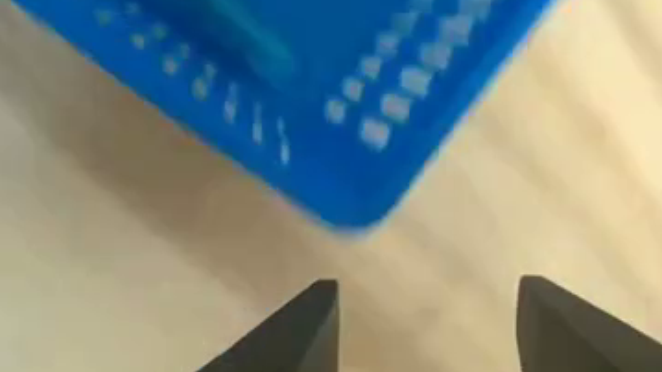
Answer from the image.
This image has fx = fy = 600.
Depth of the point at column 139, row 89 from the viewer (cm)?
It's roughly 10.7 cm from the lens.
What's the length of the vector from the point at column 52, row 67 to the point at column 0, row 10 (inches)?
Around 0.7 in.
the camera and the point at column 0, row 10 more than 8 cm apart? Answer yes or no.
yes
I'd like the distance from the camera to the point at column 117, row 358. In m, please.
Maybe 0.172 m.
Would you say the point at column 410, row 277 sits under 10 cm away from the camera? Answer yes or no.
no
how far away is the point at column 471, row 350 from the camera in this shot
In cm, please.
Somewhere near 19.5 cm.
